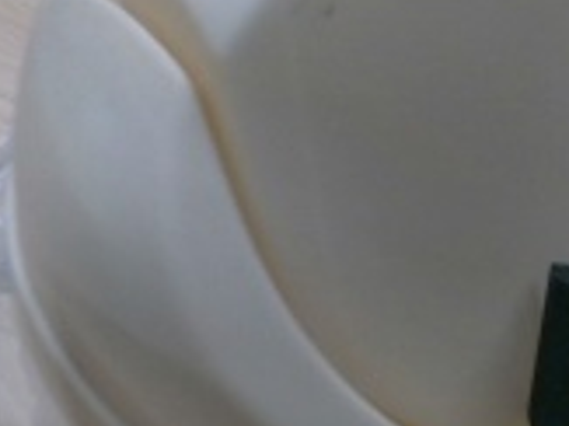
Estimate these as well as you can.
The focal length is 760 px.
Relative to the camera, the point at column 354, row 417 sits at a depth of 9 cm.
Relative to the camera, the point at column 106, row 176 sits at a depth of 9 cm.
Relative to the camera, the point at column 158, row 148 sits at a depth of 8 cm.
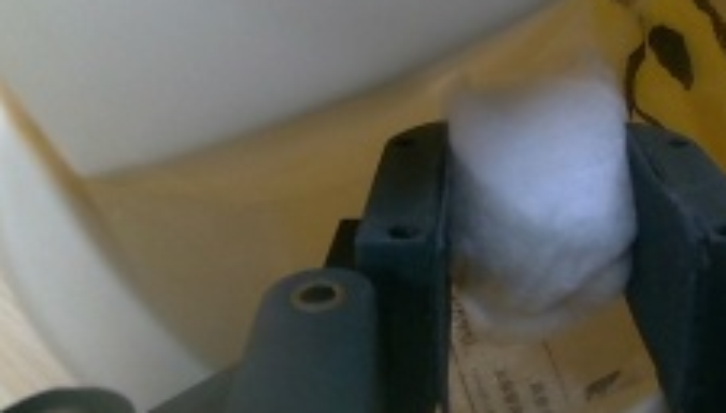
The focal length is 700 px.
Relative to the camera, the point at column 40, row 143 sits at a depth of 8 cm.
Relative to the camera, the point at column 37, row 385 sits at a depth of 27 cm.
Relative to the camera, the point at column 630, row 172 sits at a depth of 9 cm.
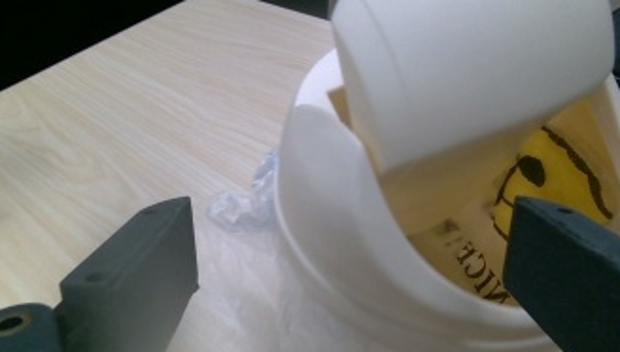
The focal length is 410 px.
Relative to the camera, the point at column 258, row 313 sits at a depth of 27 cm.
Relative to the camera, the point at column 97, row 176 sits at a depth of 37 cm.
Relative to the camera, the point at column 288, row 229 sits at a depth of 14 cm.
